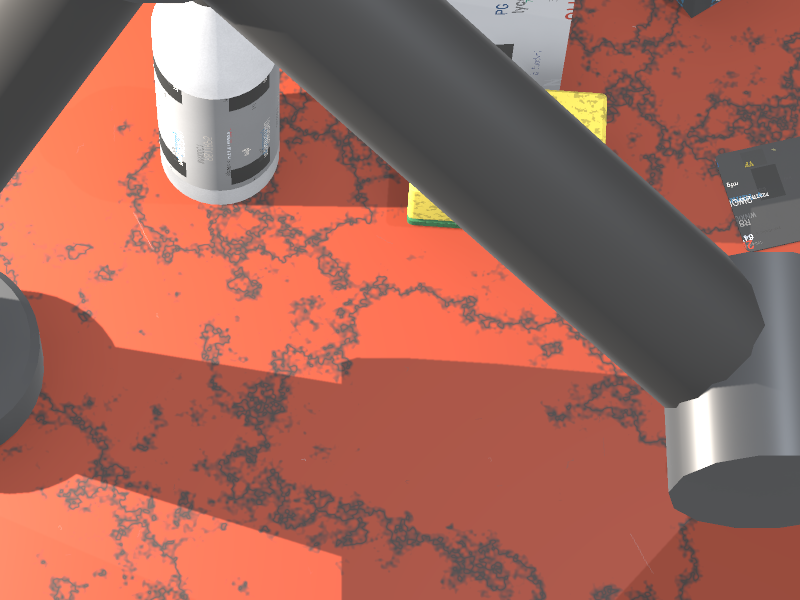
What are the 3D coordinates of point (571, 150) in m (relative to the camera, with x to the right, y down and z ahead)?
(0.059, -0.051, 1.066)

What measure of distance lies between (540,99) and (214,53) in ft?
1.07

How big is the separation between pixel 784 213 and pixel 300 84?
482mm

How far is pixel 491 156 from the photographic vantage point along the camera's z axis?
105.6cm

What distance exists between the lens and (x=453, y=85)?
41.32 inches

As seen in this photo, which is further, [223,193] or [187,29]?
[223,193]

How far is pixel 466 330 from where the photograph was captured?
1462mm

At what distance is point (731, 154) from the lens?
1.51 meters

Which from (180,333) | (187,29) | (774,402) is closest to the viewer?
(774,402)

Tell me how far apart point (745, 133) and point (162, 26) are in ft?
1.02

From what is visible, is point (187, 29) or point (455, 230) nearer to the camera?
point (187, 29)

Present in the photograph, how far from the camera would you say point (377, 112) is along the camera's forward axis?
105.2 cm

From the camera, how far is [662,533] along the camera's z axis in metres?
1.42

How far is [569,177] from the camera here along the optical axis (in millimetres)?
1064

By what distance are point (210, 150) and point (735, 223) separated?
10.15 inches

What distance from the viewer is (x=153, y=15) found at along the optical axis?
1.39 metres

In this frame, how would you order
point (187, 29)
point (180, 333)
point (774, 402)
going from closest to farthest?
point (774, 402)
point (187, 29)
point (180, 333)

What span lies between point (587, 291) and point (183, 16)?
34.7 cm

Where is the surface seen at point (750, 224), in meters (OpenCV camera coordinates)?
(0.169, -0.036, 1.490)

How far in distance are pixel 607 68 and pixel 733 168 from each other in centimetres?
8.1

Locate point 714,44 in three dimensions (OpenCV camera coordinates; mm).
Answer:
(156, -126, 1532)

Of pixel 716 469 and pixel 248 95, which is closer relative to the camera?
pixel 716 469

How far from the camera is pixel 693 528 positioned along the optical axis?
56.06 inches
